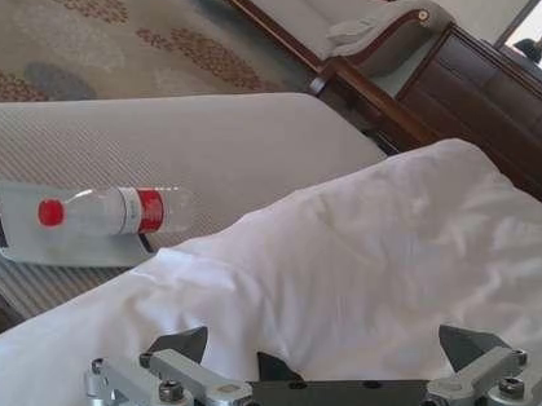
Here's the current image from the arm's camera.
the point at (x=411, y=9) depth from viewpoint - 277.8 centimeters
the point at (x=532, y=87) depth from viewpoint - 279.8 centimeters
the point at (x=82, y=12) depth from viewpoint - 238.1 centimeters
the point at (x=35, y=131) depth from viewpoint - 78.2 centimeters
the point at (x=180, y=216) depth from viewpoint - 73.2 centimeters
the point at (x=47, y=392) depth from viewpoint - 27.8 centimeters
